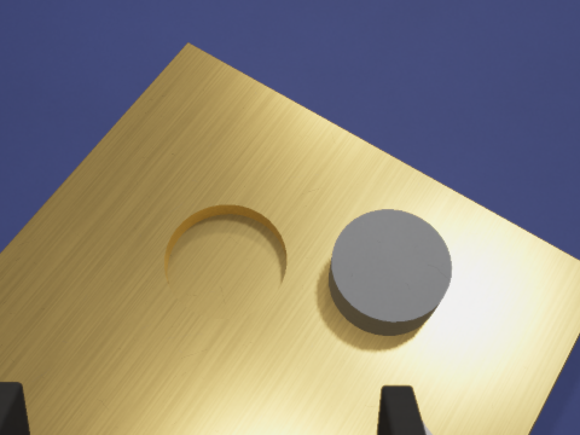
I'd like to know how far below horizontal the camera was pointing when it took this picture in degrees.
65 deg
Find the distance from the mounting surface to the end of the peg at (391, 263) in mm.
13 mm
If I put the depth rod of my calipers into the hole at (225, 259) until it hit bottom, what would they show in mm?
6 mm
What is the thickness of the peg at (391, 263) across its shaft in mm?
31 mm
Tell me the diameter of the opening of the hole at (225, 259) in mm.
33 mm
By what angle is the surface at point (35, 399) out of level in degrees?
0 deg
